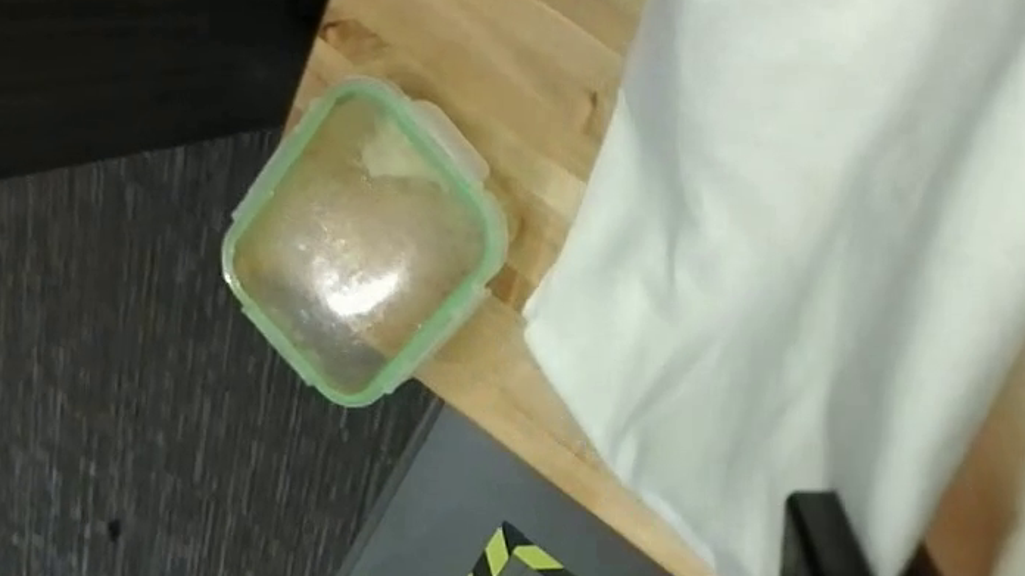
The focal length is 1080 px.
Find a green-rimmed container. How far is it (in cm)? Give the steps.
Pixel: (365, 240)
Edge pixels: (277, 149), (457, 329)
Span in pixels = sqrt((457 - 277)^2 + (329 - 149)^2) = 255 px
True span ≈ 16.1 cm
Distance from the camera = focal length * true span / span in pixels = 1080 * 16.1 / 255 = 68.2 cm
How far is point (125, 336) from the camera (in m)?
2.318
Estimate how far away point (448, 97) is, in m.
0.703
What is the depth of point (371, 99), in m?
0.645
